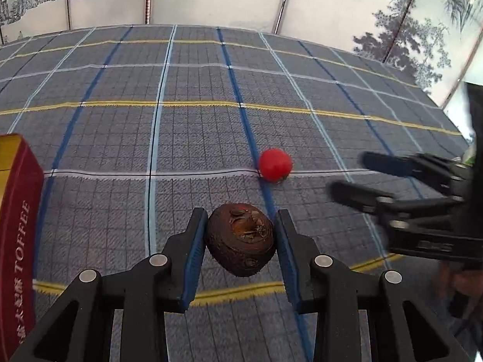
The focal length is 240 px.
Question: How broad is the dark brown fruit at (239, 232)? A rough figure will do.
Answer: 3 centimeters

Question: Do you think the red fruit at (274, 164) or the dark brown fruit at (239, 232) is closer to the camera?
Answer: The dark brown fruit

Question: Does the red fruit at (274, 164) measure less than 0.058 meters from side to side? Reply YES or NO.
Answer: YES

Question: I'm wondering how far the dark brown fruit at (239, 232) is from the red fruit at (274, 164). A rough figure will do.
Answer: 12 centimeters

